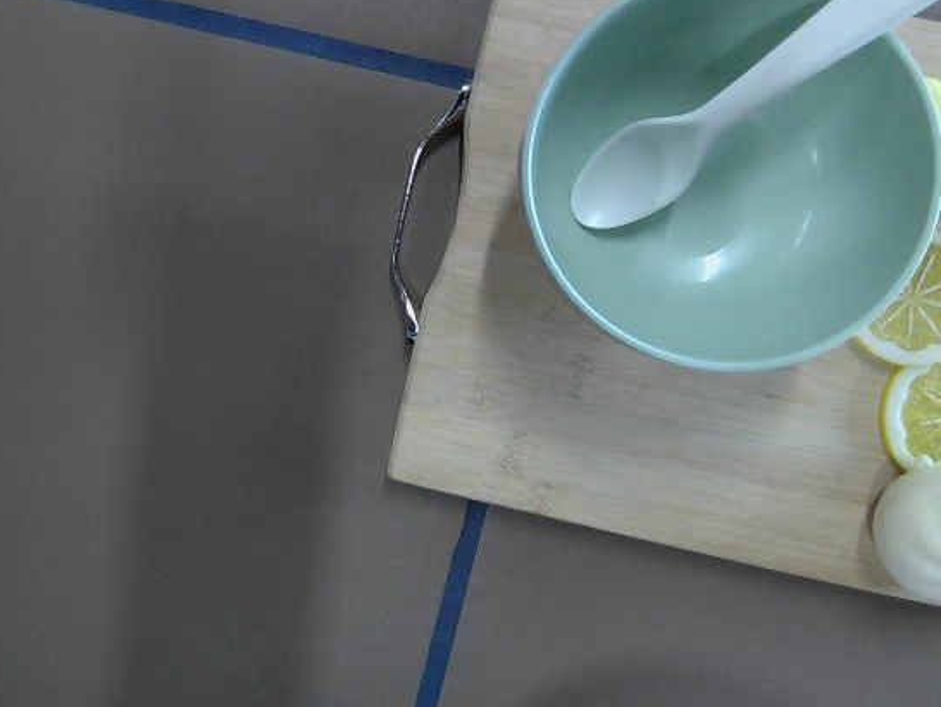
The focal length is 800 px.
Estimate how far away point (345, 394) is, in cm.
35.8
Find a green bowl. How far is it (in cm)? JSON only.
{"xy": [805, 223], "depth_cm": 30.5}
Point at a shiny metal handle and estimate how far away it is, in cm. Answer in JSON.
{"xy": [448, 125], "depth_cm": 35.2}
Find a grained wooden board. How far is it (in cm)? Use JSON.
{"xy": [536, 414], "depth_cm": 34.6}
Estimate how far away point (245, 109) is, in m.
0.357
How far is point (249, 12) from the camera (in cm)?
35.6
